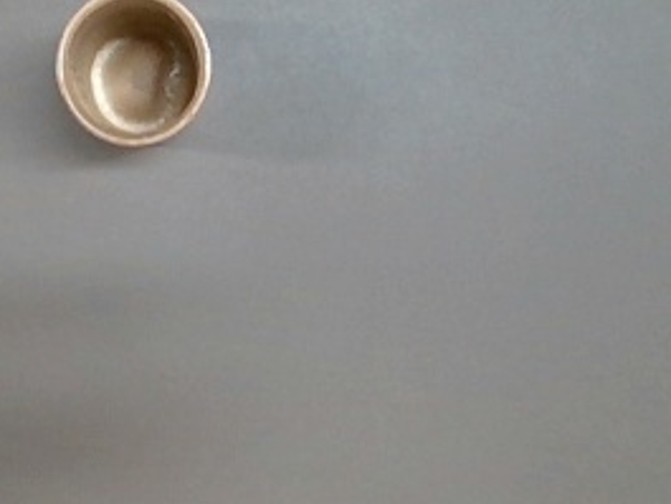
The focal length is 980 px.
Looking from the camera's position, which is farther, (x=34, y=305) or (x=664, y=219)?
(x=664, y=219)

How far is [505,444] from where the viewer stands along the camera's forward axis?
2.270 feet

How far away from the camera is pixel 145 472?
654 millimetres

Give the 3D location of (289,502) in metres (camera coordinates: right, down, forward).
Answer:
(-0.032, 0.172, 0.673)

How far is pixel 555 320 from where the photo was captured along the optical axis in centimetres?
68.6

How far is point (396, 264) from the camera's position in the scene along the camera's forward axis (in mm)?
665

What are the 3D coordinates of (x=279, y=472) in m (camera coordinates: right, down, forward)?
(-0.039, 0.151, 0.669)

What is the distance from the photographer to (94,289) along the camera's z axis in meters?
0.634

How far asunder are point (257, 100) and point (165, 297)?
14.2cm

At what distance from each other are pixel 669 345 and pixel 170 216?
346 mm

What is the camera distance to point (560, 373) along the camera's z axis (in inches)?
27.23

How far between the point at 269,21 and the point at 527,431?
0.325 meters

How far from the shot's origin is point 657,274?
694 millimetres

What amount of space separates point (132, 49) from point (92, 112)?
69 mm

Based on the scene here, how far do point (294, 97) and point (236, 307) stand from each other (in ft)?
0.467

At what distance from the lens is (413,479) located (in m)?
0.685

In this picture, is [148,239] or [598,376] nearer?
[148,239]

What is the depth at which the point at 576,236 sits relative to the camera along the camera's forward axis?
0.681 meters

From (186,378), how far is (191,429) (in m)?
0.035

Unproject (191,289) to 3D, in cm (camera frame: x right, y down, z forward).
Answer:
(-9.6, 2.5, 64.5)
